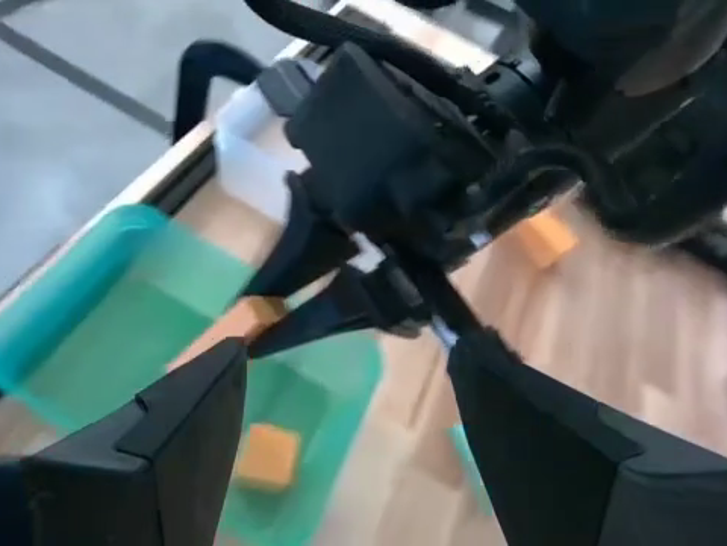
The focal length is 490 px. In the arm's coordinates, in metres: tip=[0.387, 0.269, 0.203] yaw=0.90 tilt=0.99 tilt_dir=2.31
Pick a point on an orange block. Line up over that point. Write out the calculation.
Orange block: at (265, 469)
Going straight down, the gripper lands at: (244, 521)
Error right in the picture ~ 0.006 m
Error up in the picture ~ 0.023 m
Picture right, in the arm's axes = (cos(yaw), sin(yaw)) = (cos(0.90), sin(0.90)) = (0.622, 0.783)
Picture up, in the arm's axes = (-sin(yaw), cos(yaw)) = (-0.783, 0.622)
Move = error right * picture right + error up * picture up = 0.006 * (0.622, 0.783) + 0.023 * (-0.783, 0.622) = (-0.014, 0.019) m
Goal = tip + move = (0.387, 0.269) + (-0.014, 0.019) = (0.373, 0.288) m
Length of the move = sqrt((-0.014)**2 + 0.019**2) = 0.024 m
Already lined up (within 0.02 m)? 0.024 >= 0.02, so no
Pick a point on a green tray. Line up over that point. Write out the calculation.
Green tray: at (84, 342)
Going straight down, the gripper lands at: (244, 521)
Error right in the picture ~ -0.110 m
Error up in the picture ~ 0.097 m
Picture right, in the arm's axes = (cos(yaw), sin(yaw)) = (cos(0.90), sin(0.90)) = (0.622, 0.783)
Picture up, in the arm's axes = (-sin(yaw), cos(yaw)) = (-0.783, 0.622)
Move = error right * picture right + error up * picture up = -0.110 * (0.622, 0.783) + 0.097 * (-0.783, 0.622) = (-0.144, -0.026) m
Goal = tip + move = (0.387, 0.269) + (-0.144, -0.026) = (0.243, 0.243) m
Length of the move = sqrt((-0.144)**2 + (-0.026)**2) = 0.146 m
Already lined up (within 0.02 m)? 0.146 >= 0.02, so no
